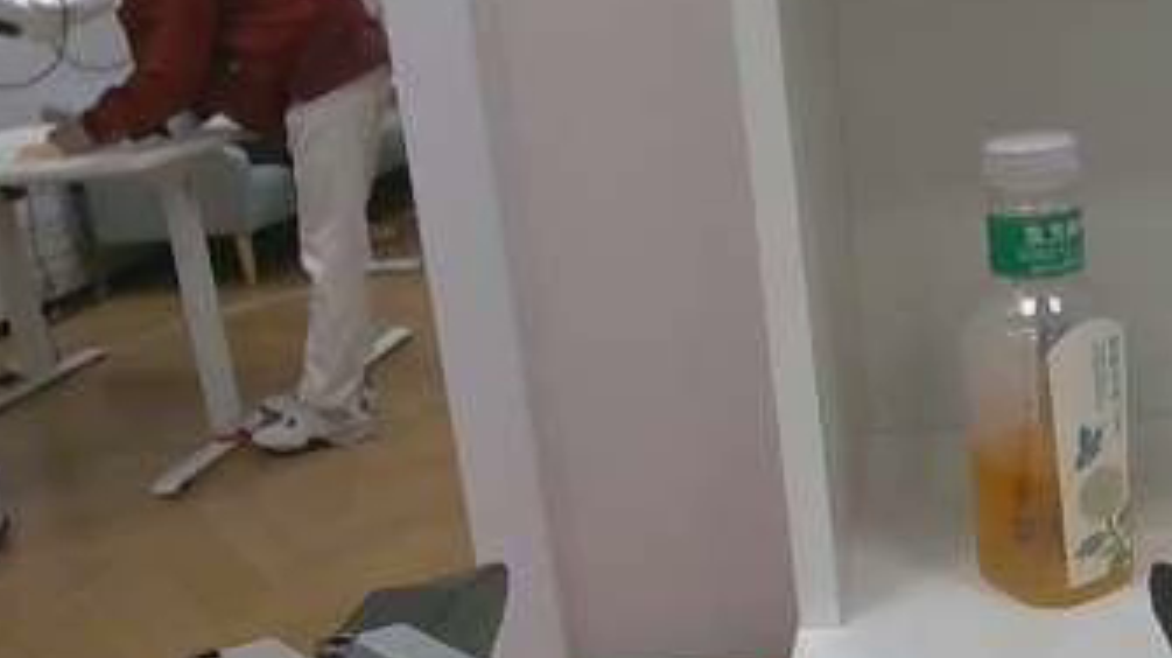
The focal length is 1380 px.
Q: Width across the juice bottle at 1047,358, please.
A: approx. 7 centimetres
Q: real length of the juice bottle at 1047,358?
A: approx. 20 centimetres
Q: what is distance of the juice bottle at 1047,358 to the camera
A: approx. 57 centimetres
